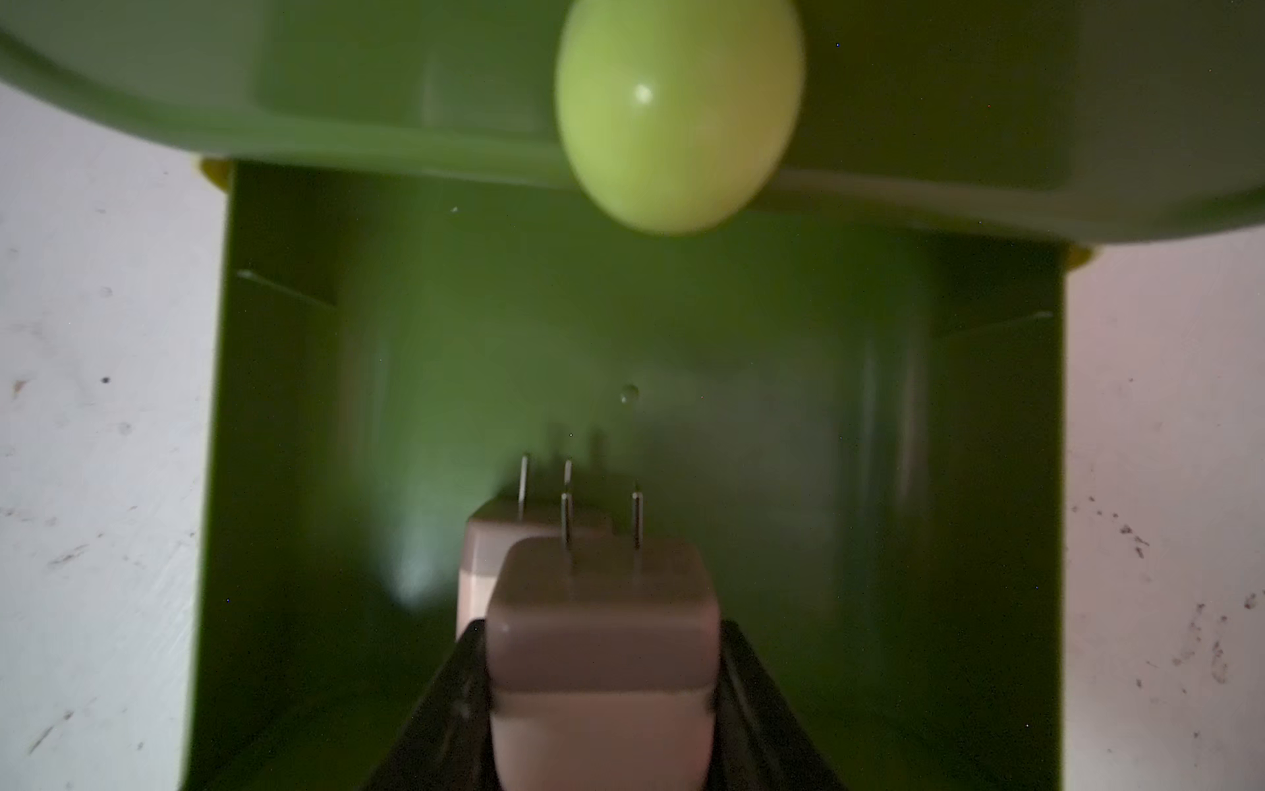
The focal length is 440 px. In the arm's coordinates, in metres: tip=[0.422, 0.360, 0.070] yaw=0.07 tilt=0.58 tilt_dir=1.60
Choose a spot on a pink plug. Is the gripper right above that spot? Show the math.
Pink plug: at (601, 596)
Going straight down, the gripper lands at: (616, 648)
Offset right in the image: about -0.003 m
Offset up in the image: about 0.016 m
Image right, in the arm's axes = (cos(yaw), sin(yaw)) = (cos(0.07), sin(0.07)) = (0.998, 0.070)
Image up, in the arm's axes = (-sin(yaw), cos(yaw)) = (-0.070, 0.998)
Move = offset right * image right + offset up * image up = -0.003 * (0.998, 0.070) + 0.016 * (-0.070, 0.998) = (-0.004, 0.016) m
Goal = tip + move = (0.422, 0.360) + (-0.004, 0.016) = (0.418, 0.376) m
Length of the move = sqrt((-0.004)^2 + 0.016^2) = 0.016 m
Lined up (within 0.02 m)? 0.016 < 0.02, so yes
